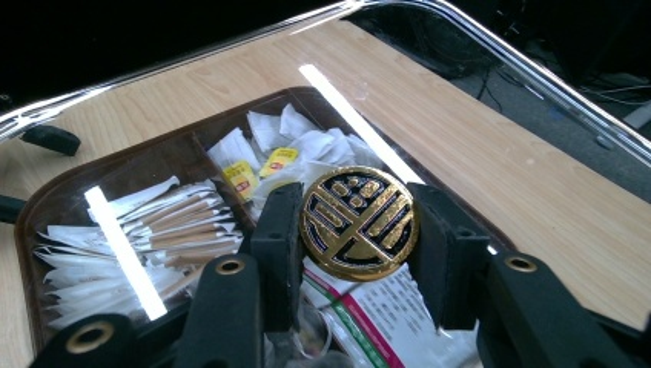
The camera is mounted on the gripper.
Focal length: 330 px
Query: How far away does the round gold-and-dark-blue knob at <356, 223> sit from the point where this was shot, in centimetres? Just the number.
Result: 7.7
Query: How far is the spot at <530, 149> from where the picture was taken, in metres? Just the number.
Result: 0.365
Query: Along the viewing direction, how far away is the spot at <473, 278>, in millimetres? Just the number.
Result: 69
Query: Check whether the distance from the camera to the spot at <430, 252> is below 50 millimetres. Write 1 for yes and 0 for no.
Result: 0
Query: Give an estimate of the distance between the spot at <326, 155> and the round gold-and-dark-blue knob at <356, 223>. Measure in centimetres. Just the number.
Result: 20.0
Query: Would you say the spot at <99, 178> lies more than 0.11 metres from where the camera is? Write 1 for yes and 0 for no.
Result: 1
